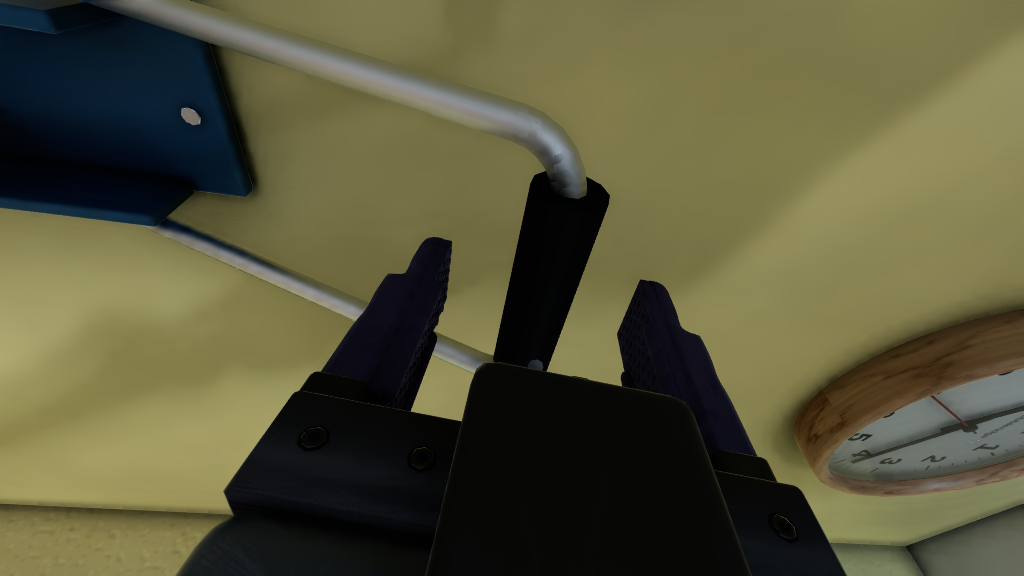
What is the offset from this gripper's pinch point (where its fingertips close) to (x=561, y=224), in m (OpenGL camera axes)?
(0.004, 0.020, 0.037)

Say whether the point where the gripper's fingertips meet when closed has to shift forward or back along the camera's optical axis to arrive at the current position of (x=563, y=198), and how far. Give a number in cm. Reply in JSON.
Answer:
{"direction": "back", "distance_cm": 3.6}

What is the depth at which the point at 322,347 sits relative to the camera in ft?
1.206

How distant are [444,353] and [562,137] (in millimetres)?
122

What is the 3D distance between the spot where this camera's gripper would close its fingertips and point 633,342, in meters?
0.041

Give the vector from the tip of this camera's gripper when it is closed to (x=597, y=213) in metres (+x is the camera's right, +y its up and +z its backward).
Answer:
(0.015, 0.023, 0.037)

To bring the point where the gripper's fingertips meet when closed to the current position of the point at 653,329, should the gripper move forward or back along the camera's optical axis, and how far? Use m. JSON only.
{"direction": "back", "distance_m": 0.032}

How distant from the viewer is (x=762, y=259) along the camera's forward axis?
0.301 m

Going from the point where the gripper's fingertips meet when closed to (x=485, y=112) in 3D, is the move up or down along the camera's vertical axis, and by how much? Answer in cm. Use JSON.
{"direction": "up", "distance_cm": 5.2}

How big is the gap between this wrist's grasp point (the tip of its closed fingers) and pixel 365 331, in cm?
7.5

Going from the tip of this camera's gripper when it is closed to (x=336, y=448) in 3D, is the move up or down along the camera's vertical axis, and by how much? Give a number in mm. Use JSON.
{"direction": "down", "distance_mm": 25}

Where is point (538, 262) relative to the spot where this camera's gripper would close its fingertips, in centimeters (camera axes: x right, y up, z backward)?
(-0.2, 0.9, 2.5)

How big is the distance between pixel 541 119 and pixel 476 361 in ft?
0.392

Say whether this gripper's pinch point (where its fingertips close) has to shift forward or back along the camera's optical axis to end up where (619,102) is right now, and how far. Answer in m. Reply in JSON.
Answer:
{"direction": "forward", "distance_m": 0.066}

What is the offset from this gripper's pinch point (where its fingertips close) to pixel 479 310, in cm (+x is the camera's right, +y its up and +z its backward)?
(-3.8, -1.8, -17.8)

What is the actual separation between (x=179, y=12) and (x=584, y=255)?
161 millimetres

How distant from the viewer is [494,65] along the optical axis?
0.211m

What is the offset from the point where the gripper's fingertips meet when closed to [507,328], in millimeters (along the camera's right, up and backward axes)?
(-12, -16, -3)

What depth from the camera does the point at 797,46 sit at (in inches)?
8.10

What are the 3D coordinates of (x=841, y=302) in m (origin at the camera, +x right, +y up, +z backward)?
(0.274, -0.012, -0.332)
